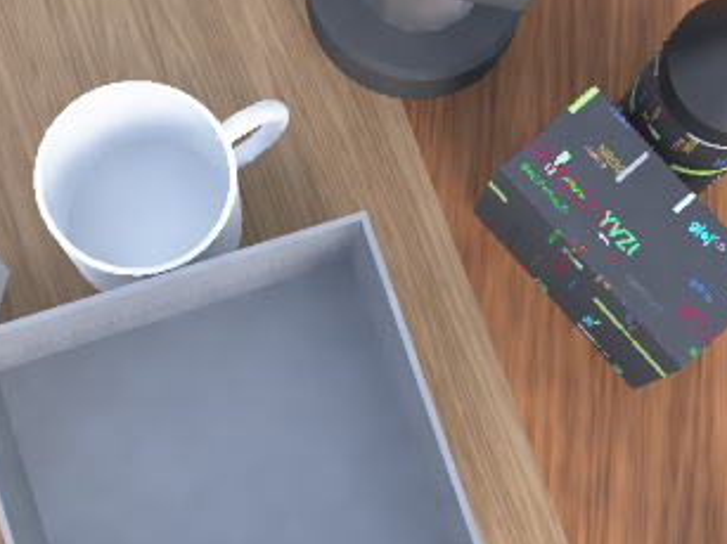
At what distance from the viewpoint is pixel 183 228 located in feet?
2.06

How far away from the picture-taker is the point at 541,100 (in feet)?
2.17

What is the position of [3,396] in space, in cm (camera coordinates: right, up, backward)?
(-18.1, -6.2, -60.3)

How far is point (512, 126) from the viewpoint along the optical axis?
0.66 metres

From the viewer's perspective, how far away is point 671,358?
55.5cm

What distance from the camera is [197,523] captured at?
596 millimetres

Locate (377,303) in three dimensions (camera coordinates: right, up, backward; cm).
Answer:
(0.7, -1.6, -58.7)

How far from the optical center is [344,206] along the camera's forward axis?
0.64 meters

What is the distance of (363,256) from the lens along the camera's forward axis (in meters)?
0.58

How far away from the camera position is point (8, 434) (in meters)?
0.58

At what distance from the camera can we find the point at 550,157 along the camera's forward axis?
0.57 metres
